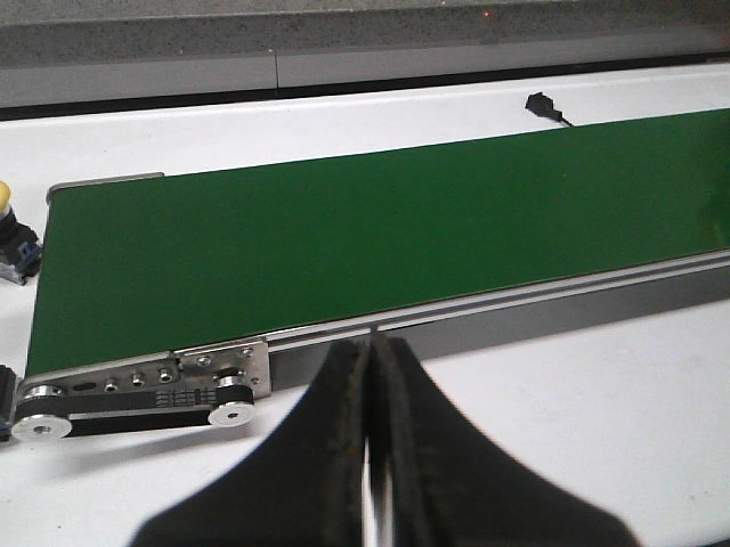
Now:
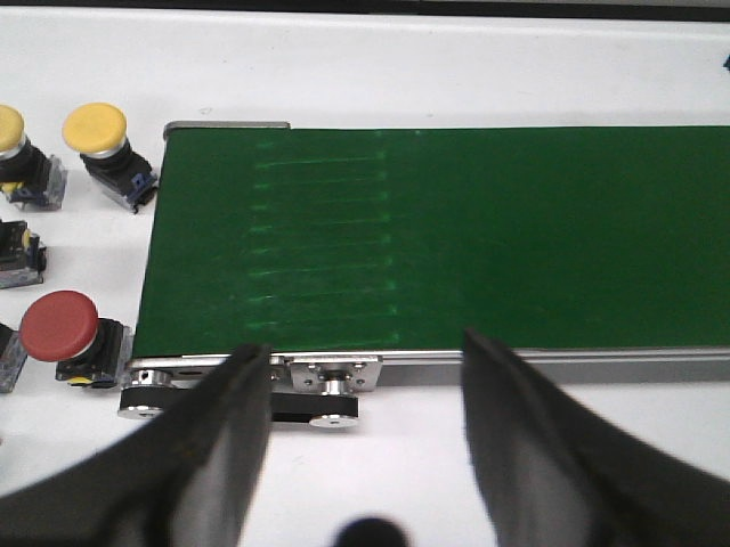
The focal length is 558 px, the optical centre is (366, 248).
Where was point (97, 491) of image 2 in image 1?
on the gripper
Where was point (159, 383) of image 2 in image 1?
[52, 394]
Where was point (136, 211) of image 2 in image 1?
[24, 282]
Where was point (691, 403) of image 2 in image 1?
[551, 353]
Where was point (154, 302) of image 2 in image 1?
[44, 329]
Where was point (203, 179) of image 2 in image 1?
[87, 225]
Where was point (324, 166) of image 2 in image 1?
[199, 201]
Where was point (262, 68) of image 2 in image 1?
[141, 152]
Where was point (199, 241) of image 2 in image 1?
[86, 273]
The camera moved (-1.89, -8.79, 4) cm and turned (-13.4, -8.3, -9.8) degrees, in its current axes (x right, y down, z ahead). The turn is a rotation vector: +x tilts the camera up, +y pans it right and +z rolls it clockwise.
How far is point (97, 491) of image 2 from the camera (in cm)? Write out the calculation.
Same point in image 1: it moves with the camera, so can't triangulate
Depth ≈ 6.7 cm
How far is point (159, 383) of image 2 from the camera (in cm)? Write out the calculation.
Same point in image 1: (52, 394)
Lens distortion: small
Without the rotation = (52, 394) rotated by (13.4, 8.3, 9.8) degrees = (149, 212)
Shift in y = 212 − 383 = -171 px
Pixels from centre = 212 − 248 = -36 px
Depth = (focal length × move down − pixels from centre × move ahead) / shift = (558 × (-8.79) − (-36) × 4) / (-171) = (-4904.82 − (-144)) / (-171) = -4760.82 / (-171) = 27.8 cm
